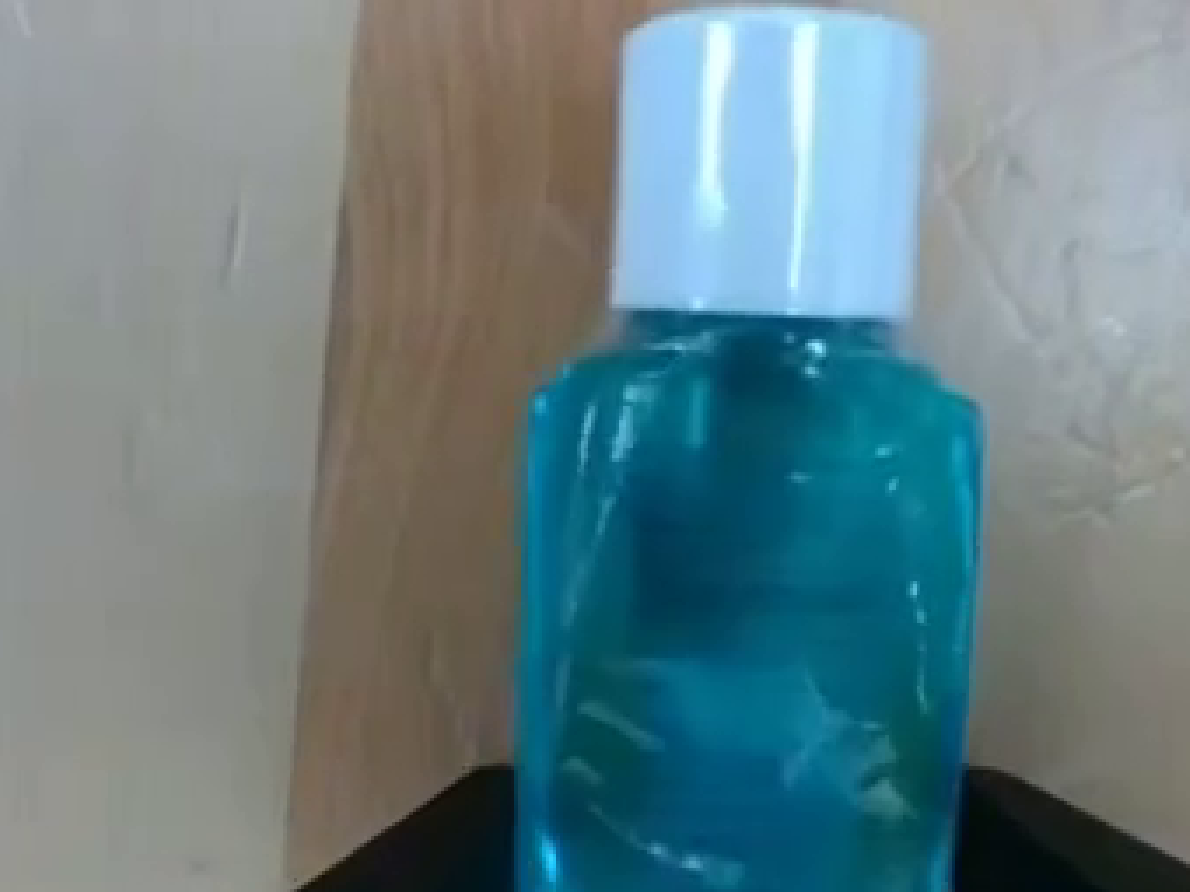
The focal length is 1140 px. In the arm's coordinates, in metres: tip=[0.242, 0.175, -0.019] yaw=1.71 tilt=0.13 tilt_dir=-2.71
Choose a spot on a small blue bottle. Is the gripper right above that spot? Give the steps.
Small blue bottle: pixel (736, 687)
Spot straight below the gripper: (742, 812)
Error right in the image ≈ -0.002 m
Error up in the image ≈ 0.021 m
Image right, in the arm's axes = (cos(yaw), sin(yaw)) = (cos(1.71), sin(1.71)) = (-0.139, 0.990)
Image up, in the arm's axes = (-sin(yaw), cos(yaw)) = (-0.990, -0.139)
Move = error right × image right + error up × image up = -0.002 × (-0.139, 0.990) + 0.021 × (-0.990, -0.139) = (-0.021, -0.005) m
New position = tip + move = (0.242, 0.175) + (-0.021, -0.005) = (0.221, 0.170) m
Distance to move = √((-0.021)² + (-0.005)²) = 0.022 m
Lined up (within 0.02 m)? 0.022 ≥ 0.02, so no
